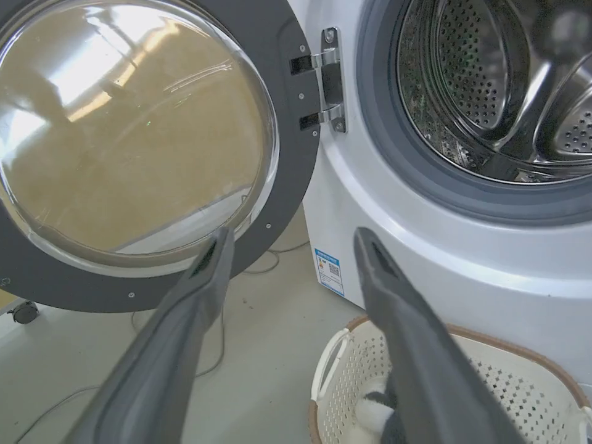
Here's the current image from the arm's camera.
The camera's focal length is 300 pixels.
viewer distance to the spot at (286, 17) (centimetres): 35.0
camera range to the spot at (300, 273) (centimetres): 82.0
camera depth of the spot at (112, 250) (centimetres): 35.1
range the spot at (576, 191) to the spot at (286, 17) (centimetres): 36.6
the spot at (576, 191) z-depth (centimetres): 30.1
